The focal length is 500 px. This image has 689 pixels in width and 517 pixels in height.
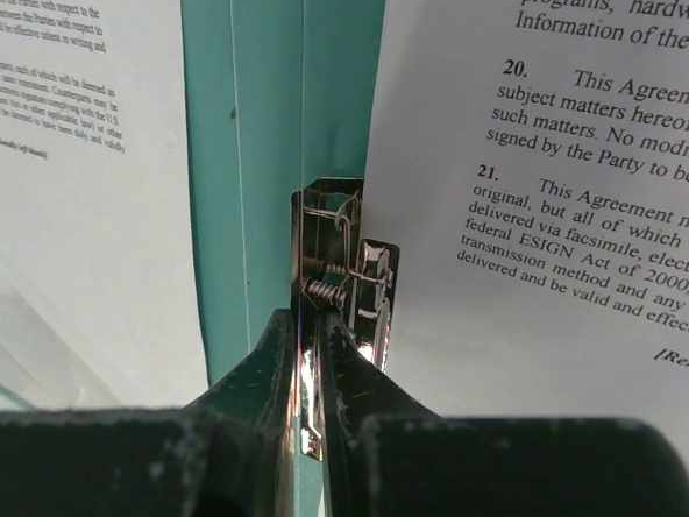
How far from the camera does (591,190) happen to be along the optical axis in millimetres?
103

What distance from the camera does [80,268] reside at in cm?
20.1

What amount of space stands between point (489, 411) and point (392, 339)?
3.2 centimetres

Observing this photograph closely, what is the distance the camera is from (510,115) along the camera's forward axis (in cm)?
10.2

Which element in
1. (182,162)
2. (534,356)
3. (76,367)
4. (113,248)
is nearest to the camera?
(534,356)

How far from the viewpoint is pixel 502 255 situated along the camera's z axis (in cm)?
11.5

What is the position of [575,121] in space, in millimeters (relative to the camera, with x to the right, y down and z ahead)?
(44, -26, 98)

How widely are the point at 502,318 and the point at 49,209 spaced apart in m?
0.174

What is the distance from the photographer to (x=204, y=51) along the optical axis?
5.01 inches

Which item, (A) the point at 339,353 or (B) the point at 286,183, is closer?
(A) the point at 339,353

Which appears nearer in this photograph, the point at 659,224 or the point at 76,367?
the point at 659,224

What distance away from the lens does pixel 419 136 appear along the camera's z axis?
11.0cm

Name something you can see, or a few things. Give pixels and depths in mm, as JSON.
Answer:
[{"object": "small metal clip", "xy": [334, 259], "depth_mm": 131}, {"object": "white paper files", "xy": [605, 247], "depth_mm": 107}]

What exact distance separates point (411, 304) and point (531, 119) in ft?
0.176

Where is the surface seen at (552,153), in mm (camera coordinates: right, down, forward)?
(41, -21, 102)

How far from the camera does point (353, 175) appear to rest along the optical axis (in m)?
0.123

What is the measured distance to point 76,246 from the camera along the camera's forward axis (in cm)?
19.5
